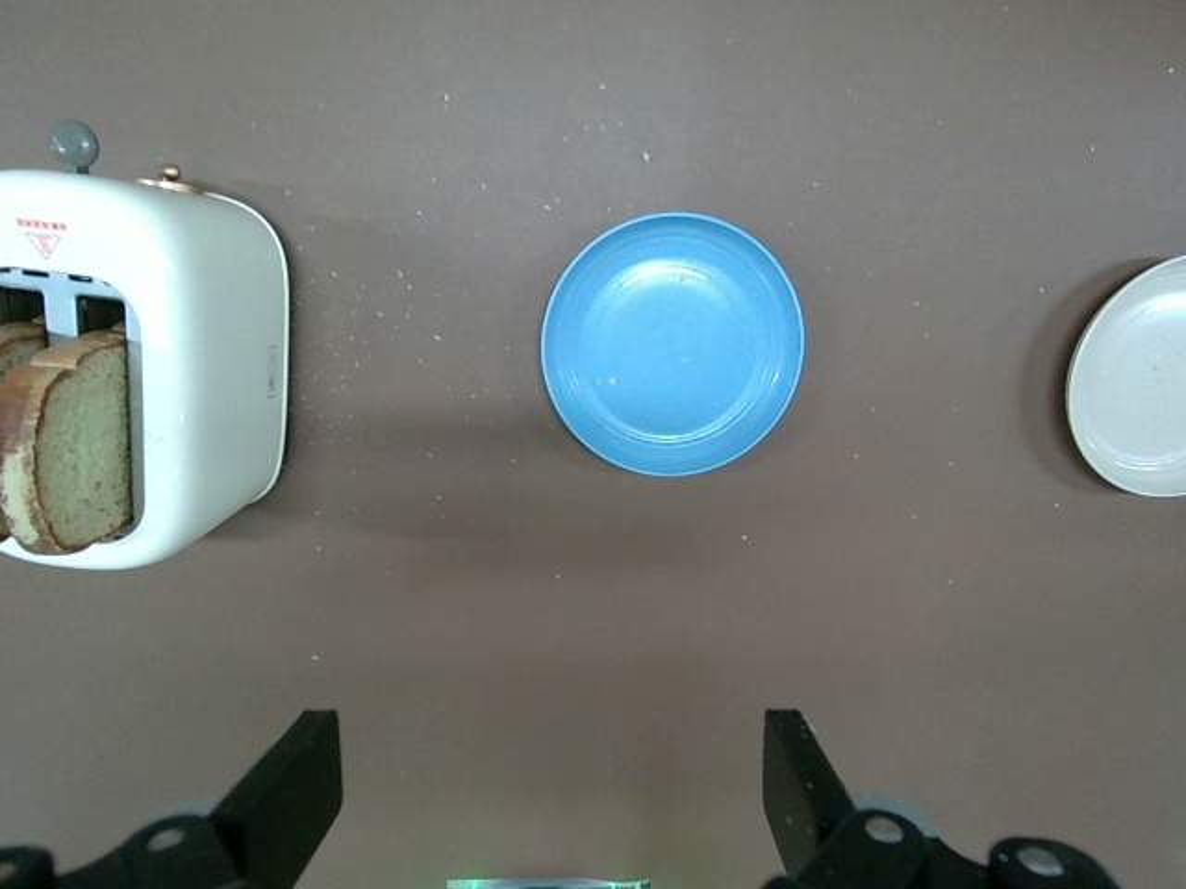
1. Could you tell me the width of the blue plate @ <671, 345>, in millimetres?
199 mm
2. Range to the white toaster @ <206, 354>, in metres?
0.413 m
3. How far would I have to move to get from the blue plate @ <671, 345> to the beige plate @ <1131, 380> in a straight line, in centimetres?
37.8 cm
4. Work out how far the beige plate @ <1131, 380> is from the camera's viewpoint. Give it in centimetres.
57.8 cm
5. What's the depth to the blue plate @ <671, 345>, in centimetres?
55.8 cm
